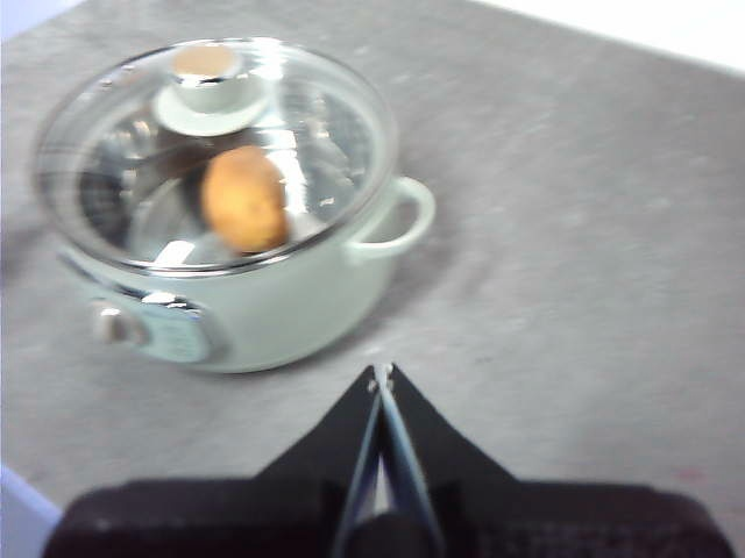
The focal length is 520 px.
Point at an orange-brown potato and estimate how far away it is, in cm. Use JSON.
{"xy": [246, 199], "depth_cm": 38.4}
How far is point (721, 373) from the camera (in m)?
0.41
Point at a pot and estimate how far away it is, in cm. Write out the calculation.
Pixel: (268, 295)
Endpoints: (75, 278), (390, 121)
Span in pixels = √((390 − 75)² + (278 − 121)²) = 352 px
Real span ≈ 23.0 cm
Depth = focal length × real span / span in pixels = 520 × 23.0 / 352 = 34.0 cm
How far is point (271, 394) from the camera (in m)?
0.40
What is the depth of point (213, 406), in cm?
39.4
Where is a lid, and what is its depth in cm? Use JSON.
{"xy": [314, 127], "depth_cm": 44.1}
